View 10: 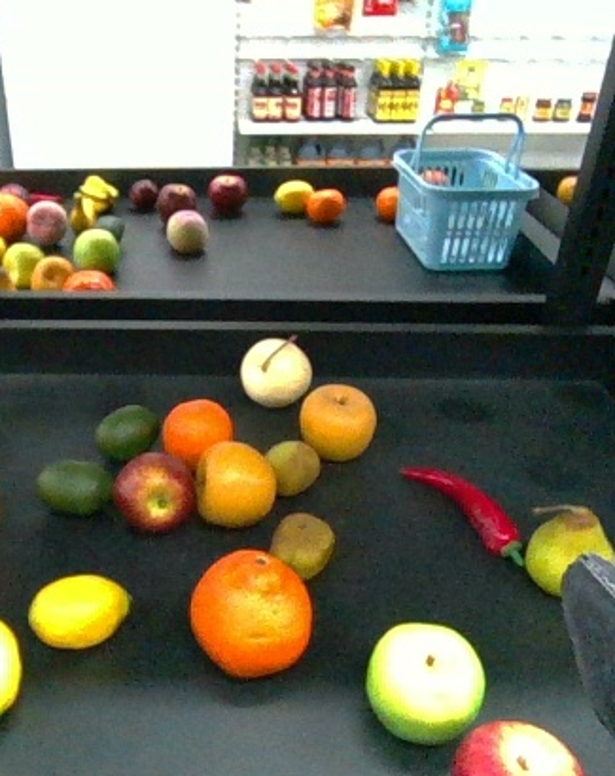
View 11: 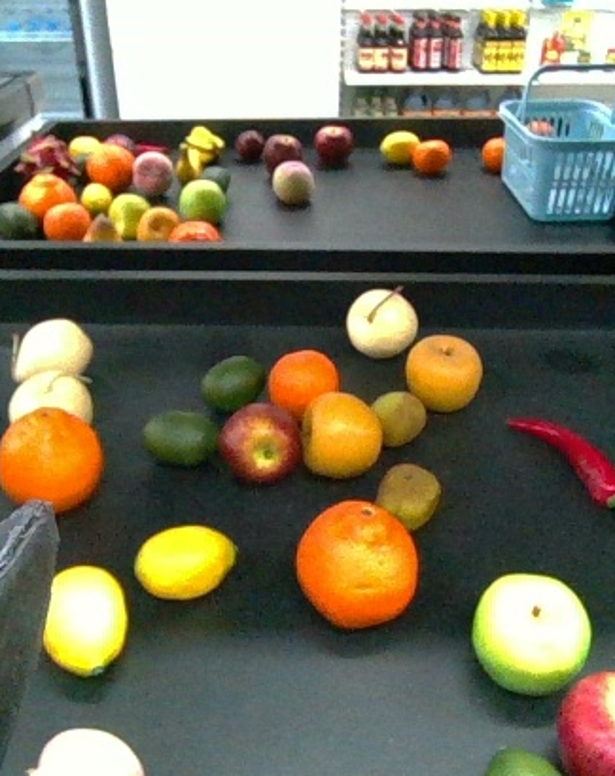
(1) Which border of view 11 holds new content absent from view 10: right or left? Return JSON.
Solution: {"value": "left"}
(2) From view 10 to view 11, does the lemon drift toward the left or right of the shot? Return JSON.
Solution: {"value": "right"}
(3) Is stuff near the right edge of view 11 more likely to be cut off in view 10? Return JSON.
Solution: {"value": "no"}
